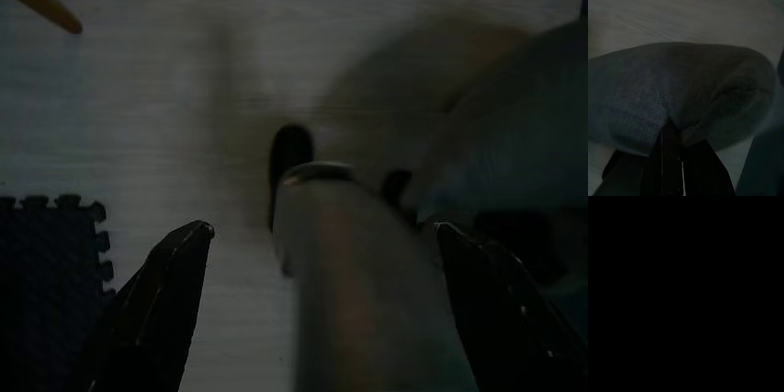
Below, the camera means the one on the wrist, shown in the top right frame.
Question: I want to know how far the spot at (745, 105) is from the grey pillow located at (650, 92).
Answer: 5.0 centimetres

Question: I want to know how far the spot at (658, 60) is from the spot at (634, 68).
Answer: 1.6 centimetres

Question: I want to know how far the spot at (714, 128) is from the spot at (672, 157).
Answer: 2.1 centimetres

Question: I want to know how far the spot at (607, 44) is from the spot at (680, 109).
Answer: 57.8 centimetres

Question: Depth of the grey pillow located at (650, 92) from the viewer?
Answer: 10.8 centimetres

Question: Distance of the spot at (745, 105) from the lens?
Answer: 8.1 centimetres

